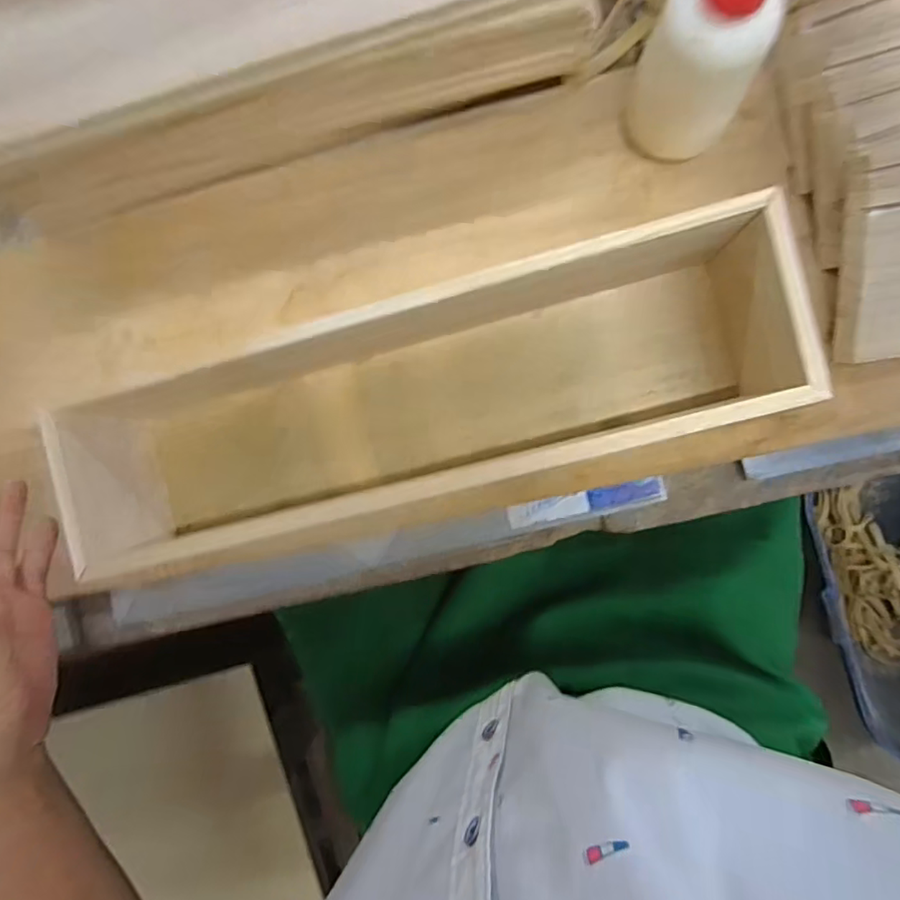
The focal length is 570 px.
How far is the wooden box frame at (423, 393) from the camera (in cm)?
32.5
